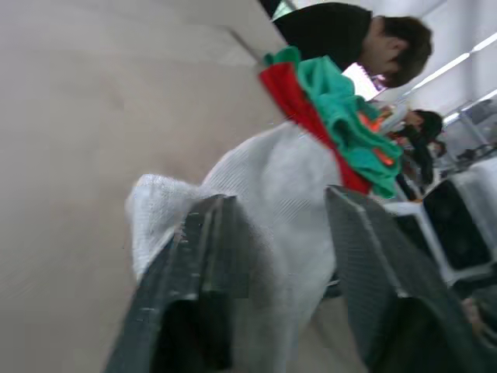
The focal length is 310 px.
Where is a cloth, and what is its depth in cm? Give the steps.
Pixel: (328, 88)
Edge pixels: (290, 47), (395, 177)
Apparent size = √((395 − 290)² + (177 − 47)²) = 167 px
Actual size ≈ 23.9 cm
Depth = focal length × actual size ÷ apparent size = 310 × 23.9 ÷ 167 = 44.4 cm
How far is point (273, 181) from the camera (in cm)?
13.6
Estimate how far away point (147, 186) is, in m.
0.089
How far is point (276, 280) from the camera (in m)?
0.098
